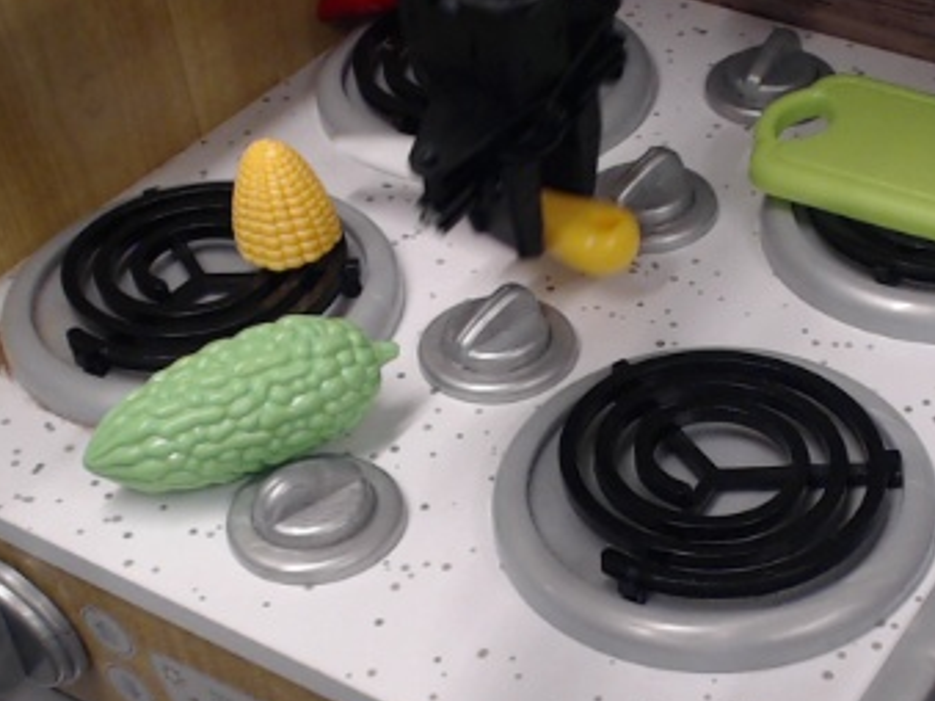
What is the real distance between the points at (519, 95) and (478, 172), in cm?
3.0
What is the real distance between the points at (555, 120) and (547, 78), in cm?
3.6
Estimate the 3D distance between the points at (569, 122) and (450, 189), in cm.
5.5
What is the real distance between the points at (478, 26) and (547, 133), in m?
0.07
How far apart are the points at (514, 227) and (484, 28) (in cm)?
7.3
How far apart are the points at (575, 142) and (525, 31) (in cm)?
6.8
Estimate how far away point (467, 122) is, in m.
0.52
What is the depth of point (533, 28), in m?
0.51
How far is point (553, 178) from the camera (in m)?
0.59
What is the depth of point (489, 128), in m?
0.52
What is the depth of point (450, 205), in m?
0.53
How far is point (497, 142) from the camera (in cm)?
53.4
